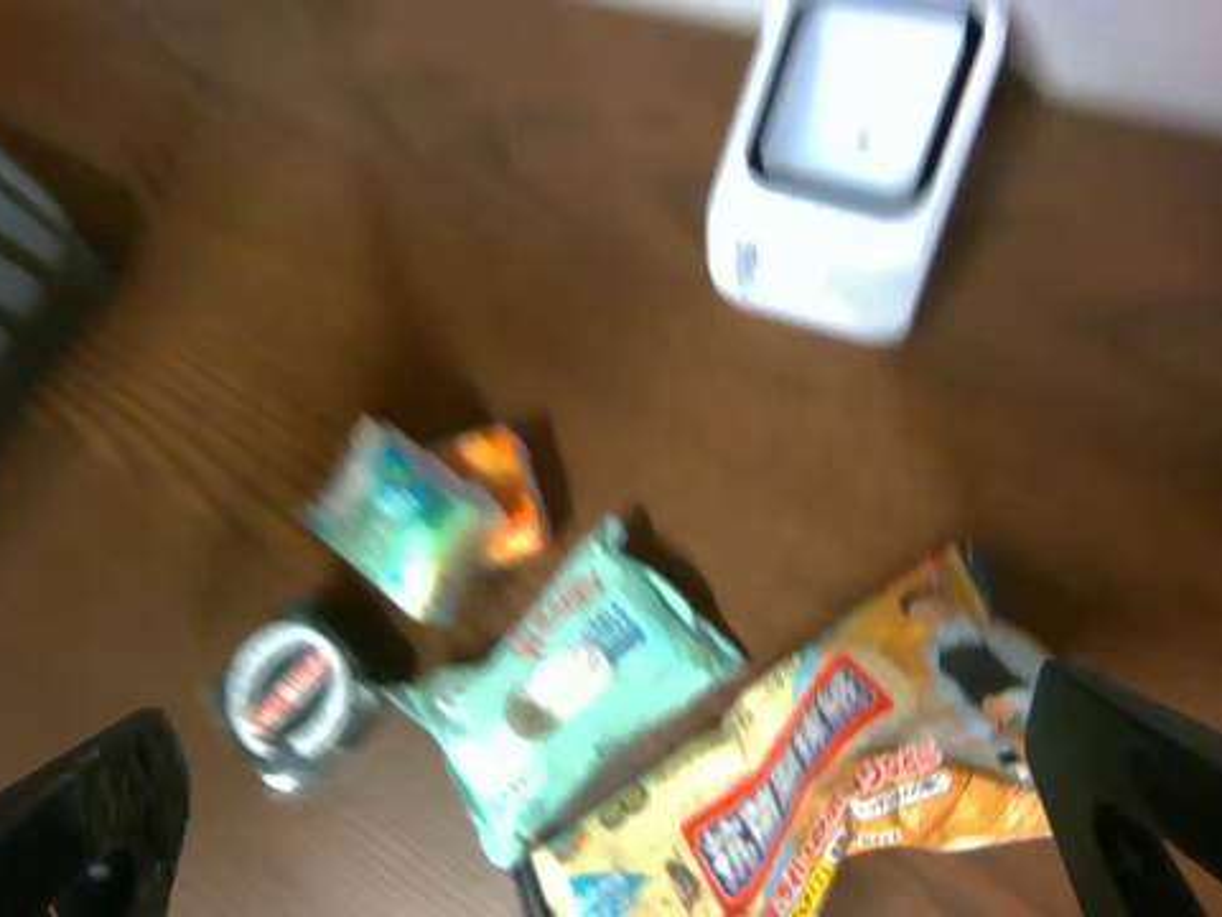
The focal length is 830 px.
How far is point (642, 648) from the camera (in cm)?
31.5
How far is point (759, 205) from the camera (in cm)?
32.0
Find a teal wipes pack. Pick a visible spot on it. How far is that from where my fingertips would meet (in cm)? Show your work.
Where the fingertips would meet: pixel (579, 758), depth ≈ 9.5 cm
Teal wipes pack: pixel (607, 661), depth ≈ 31.4 cm
Ahead = object depth - fingertip depth = 31.4 - 9.5 = 21.9 cm
Right of the fingertips ≈ 1.0 cm
Down from the fingertips ≈ 4.3 cm
Straight-line distance = √(ahead² + right² + down²) = √(21.9² + 1.0² + 4.3²) = 22.3 cm
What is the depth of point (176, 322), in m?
0.460
